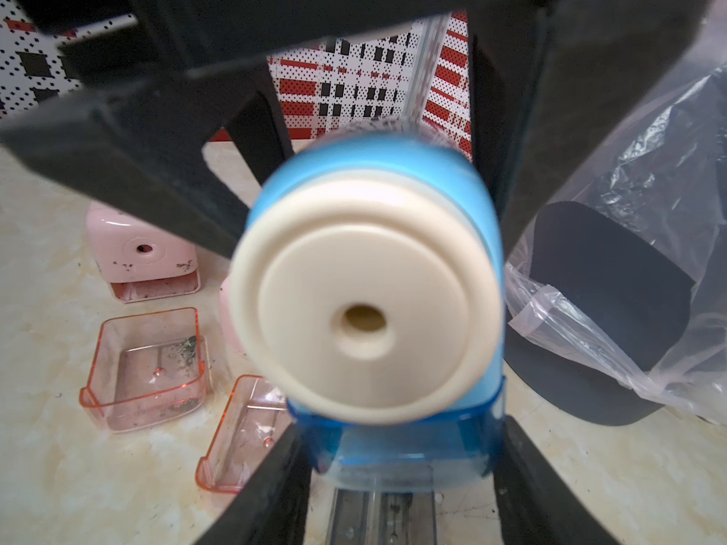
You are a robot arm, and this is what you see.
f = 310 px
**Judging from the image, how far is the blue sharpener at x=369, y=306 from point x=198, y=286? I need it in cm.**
26.5 centimeters

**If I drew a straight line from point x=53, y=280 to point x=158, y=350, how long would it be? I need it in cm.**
10.6 centimeters

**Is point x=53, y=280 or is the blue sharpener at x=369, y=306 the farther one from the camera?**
Point x=53, y=280

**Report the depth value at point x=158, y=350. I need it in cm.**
24.2 centimeters

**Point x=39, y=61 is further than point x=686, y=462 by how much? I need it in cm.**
12.8 centimeters

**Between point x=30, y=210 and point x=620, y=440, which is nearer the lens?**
Point x=620, y=440

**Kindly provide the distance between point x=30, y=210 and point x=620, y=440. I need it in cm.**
56.3 centimeters

